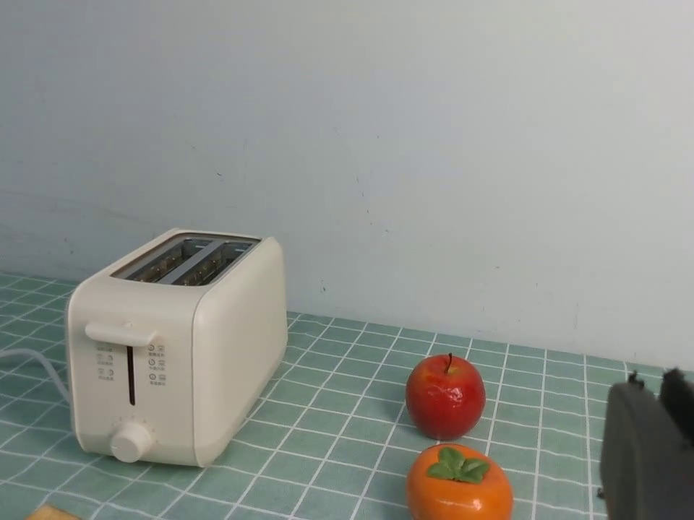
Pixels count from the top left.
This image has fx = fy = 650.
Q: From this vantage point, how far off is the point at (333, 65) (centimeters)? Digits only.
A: 82.0
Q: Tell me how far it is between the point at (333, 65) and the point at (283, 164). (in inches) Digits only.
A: 5.9
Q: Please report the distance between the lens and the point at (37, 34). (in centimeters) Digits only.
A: 94.0
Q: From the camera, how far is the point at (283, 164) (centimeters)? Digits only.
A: 88.8
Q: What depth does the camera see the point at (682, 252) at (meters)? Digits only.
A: 0.766
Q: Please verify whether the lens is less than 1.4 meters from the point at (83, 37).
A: Yep.
